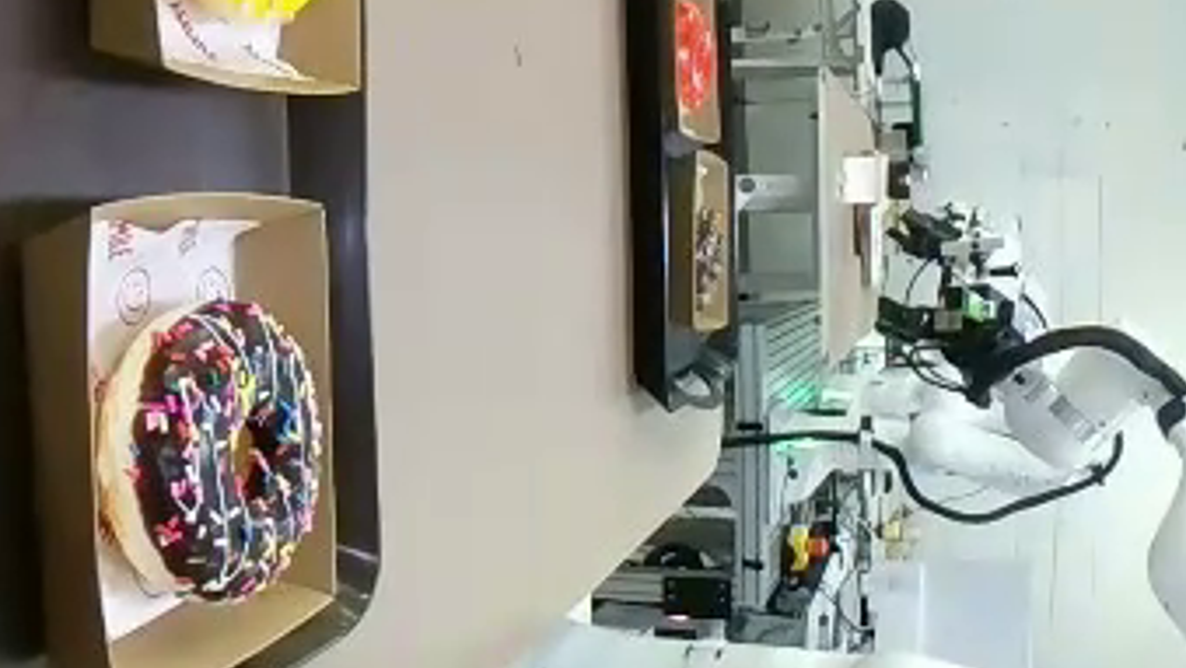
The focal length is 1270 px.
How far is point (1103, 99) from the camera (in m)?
4.50
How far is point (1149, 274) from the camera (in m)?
4.55
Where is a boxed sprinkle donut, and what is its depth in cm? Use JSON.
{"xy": [180, 330], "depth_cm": 36.1}
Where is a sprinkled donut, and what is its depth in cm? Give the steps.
Pixel: (211, 435)
Opposite edges: (208, 302), (208, 599)
Span in the image = 599 − 302 = 297 px
Real span ≈ 9.0 cm
Distance from the camera = focal length × real span / span in the image = 1270 × 9.0 / 297 = 38.5 cm
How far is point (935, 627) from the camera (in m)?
2.81
